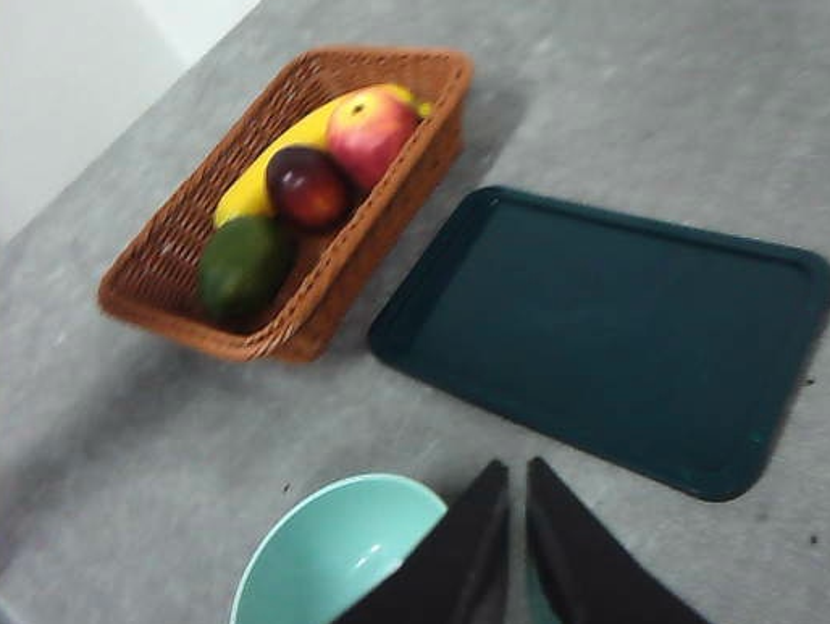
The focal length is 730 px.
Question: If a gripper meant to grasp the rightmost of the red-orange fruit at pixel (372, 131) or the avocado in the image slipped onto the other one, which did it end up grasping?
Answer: the avocado

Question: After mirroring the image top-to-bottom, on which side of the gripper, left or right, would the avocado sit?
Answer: left

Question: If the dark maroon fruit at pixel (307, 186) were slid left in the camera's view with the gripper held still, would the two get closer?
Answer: no

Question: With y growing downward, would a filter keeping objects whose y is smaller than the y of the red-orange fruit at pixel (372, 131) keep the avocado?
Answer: no

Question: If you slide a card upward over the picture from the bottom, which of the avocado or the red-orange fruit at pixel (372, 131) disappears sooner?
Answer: the avocado

